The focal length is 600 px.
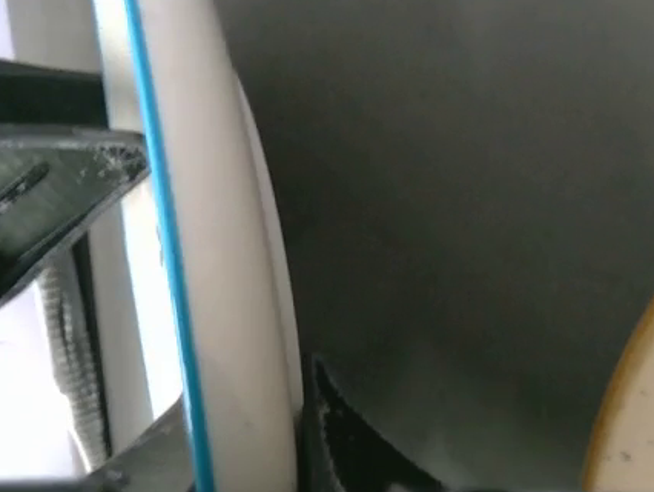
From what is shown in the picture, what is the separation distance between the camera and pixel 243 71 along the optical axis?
179 mm

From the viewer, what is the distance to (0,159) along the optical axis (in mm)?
192

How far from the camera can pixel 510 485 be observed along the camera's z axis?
0.118 m

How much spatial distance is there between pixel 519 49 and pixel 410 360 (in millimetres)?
69

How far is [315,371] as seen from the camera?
0.123 m

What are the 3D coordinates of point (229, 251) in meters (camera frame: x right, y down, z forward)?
(-0.012, 0.001, 0.072)

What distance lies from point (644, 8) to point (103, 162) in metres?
0.167

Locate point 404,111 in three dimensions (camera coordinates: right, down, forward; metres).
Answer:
(0.016, -0.027, 0.126)

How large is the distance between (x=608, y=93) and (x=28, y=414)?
2.489 ft

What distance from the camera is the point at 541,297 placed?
106mm

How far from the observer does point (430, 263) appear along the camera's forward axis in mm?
127

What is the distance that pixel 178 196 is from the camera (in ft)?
0.229

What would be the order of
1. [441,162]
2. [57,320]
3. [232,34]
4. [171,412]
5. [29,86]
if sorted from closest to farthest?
[171,412] < [441,162] < [232,34] < [29,86] < [57,320]

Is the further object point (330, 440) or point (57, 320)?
point (57, 320)

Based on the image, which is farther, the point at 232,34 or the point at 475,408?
the point at 232,34

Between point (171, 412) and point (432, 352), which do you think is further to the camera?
point (432, 352)

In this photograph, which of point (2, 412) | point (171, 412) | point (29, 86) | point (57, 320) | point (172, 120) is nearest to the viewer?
point (172, 120)

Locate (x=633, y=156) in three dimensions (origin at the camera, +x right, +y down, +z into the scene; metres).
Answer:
(0.044, -0.013, 0.089)

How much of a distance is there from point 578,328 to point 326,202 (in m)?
0.072

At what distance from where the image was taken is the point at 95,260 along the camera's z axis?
1.251ft

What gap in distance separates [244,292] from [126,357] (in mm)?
316

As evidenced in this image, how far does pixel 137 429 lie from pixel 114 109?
0.753 feet

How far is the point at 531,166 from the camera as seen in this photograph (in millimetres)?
103
